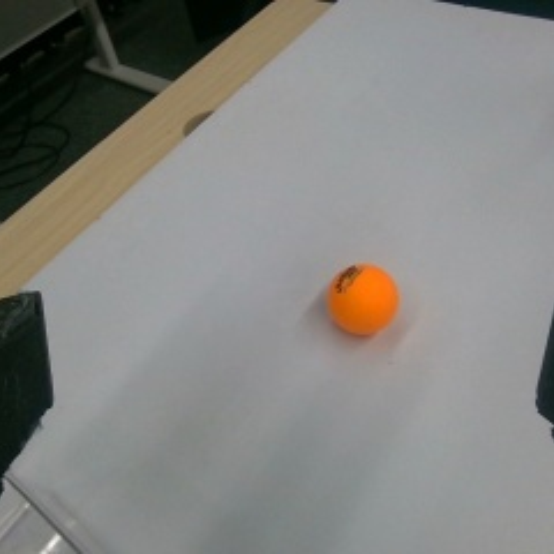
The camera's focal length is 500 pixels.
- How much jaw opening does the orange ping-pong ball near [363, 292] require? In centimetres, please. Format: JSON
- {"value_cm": 3.9}
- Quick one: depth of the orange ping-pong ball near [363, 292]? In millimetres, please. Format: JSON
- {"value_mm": 277}
